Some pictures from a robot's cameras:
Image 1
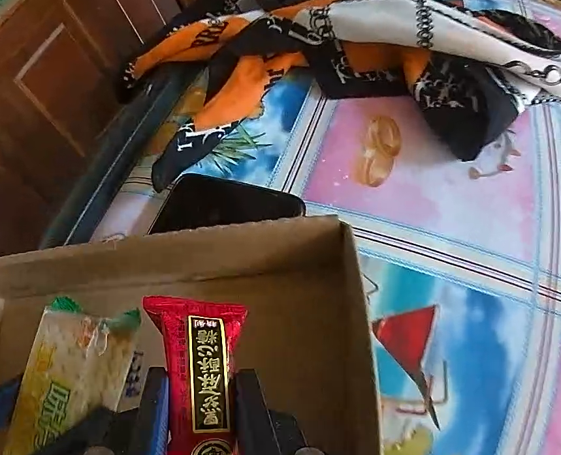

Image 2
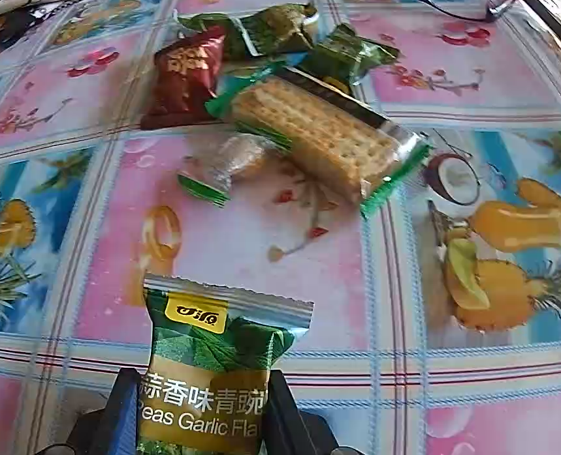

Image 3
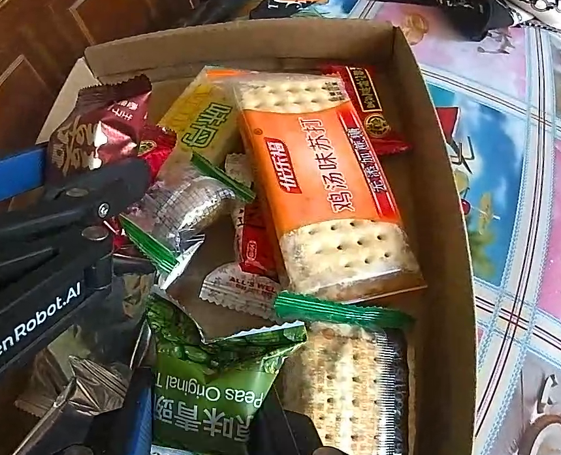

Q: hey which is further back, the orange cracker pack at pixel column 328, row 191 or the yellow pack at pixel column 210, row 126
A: the yellow pack
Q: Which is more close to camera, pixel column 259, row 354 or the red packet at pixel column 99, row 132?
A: pixel column 259, row 354
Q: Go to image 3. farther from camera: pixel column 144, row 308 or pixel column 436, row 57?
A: pixel column 436, row 57
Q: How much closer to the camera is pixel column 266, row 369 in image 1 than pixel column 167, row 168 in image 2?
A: 0.052 m
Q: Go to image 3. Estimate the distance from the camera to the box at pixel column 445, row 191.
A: about 0.158 m
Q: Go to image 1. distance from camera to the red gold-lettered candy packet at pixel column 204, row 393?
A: about 0.104 m
